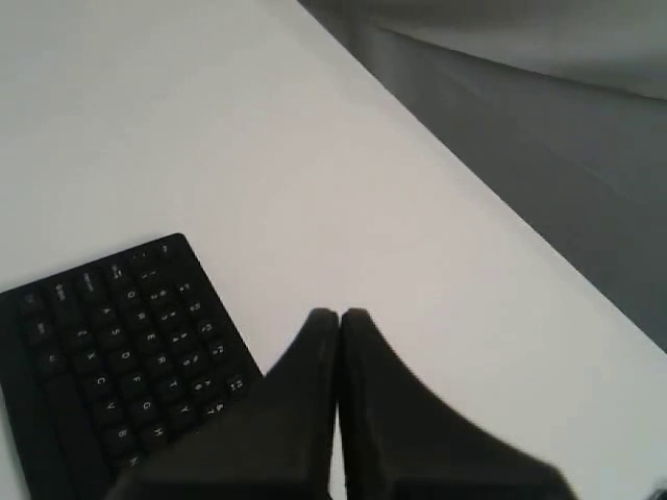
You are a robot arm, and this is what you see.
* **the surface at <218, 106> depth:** 54.7cm
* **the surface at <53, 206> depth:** 42.1cm
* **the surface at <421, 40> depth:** 111.4cm
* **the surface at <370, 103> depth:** 62.1cm
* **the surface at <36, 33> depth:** 54.8cm
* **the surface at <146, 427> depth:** 31.8cm
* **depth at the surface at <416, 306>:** 45.0cm
